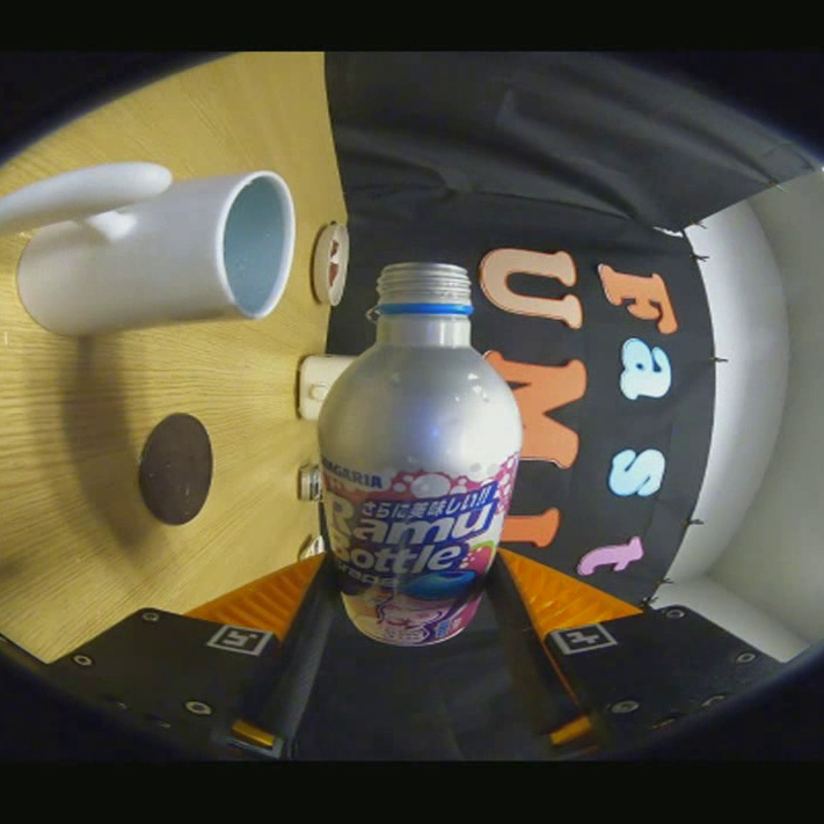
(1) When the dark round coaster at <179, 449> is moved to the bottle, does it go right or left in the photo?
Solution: right
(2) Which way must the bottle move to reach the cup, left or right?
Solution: left
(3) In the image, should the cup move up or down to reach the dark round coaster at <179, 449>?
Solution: down
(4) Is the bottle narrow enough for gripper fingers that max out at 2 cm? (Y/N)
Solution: N
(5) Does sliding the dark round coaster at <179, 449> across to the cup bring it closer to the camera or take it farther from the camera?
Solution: closer
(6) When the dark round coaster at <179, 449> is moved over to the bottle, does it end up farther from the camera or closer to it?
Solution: closer
